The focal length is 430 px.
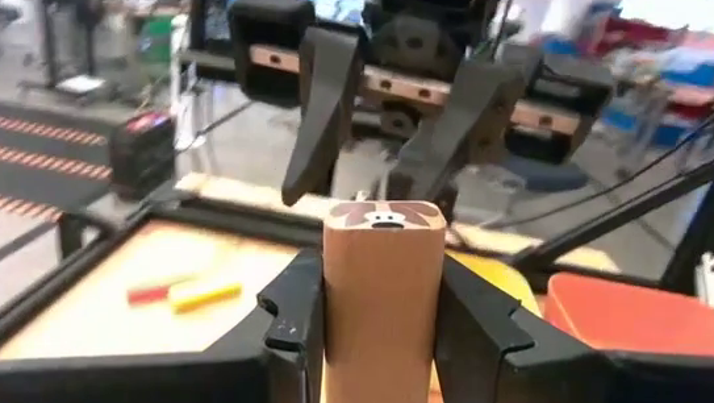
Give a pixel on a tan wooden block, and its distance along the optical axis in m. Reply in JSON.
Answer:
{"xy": [381, 304], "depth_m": 0.090}

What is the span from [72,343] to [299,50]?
1.160 ft

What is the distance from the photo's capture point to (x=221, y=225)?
1.934 feet

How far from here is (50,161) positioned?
252.4 centimetres

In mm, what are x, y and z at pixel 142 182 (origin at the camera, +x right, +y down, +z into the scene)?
(-1170, -104, 2276)

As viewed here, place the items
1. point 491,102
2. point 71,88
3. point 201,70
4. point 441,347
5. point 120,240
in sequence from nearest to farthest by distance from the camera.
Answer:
point 441,347
point 491,102
point 120,240
point 201,70
point 71,88

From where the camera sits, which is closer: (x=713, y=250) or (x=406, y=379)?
(x=406, y=379)

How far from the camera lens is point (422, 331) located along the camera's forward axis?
0.091 meters

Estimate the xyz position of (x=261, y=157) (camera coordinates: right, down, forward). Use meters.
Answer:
(-0.697, -0.319, 3.067)

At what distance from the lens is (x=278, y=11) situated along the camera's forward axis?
0.203 m

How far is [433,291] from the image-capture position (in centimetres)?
8.7

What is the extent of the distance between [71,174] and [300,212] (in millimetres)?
2374

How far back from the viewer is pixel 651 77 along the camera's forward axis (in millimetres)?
3566

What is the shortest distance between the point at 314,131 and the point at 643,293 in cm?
47.3

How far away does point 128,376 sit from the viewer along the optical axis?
0.113ft

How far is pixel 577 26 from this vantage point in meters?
4.571

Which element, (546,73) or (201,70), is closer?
(546,73)

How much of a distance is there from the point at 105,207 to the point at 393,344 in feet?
8.053
